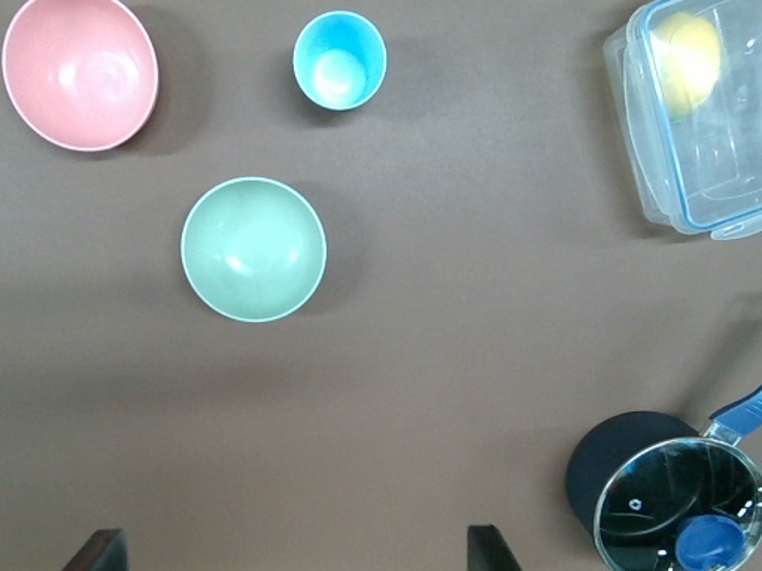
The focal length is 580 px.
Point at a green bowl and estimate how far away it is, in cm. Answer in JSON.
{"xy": [252, 236], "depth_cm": 58.1}
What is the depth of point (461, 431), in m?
0.636
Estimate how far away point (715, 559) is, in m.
0.540
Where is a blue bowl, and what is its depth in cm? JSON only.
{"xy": [339, 49], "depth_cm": 54.2}
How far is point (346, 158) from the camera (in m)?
0.575
